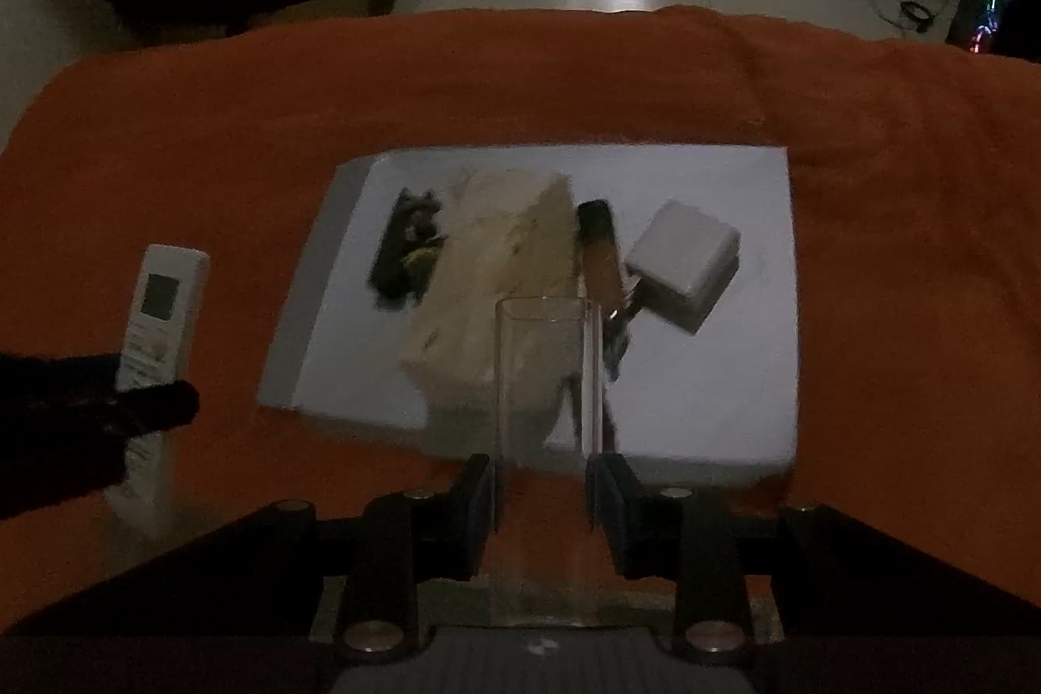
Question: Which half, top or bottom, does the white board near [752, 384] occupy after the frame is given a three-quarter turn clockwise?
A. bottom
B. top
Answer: B

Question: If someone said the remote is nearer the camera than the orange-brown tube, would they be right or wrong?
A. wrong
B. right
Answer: B

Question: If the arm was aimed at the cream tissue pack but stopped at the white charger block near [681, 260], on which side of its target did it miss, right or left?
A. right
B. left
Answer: A

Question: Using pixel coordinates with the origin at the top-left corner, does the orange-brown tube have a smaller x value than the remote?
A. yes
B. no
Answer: B

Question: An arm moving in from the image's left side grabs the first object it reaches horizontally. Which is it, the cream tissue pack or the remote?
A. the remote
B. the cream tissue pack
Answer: A

